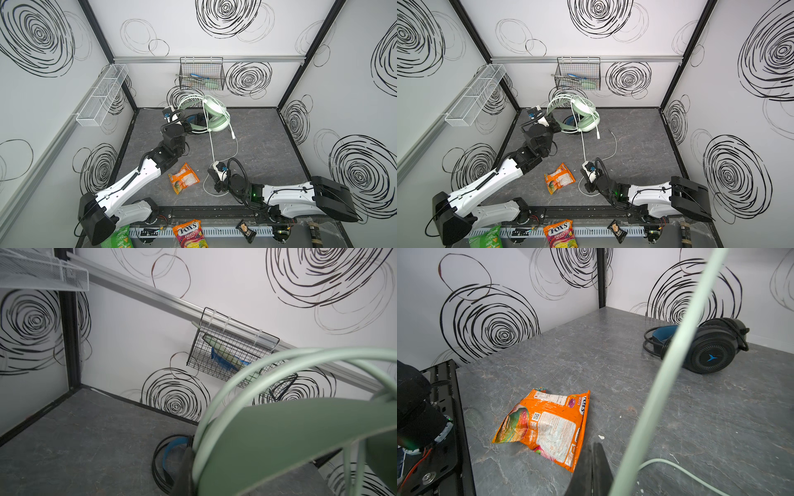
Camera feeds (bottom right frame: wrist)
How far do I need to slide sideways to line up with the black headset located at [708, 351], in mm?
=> Right 253 mm.
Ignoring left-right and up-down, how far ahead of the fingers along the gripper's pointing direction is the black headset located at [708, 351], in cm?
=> 21.7 cm.
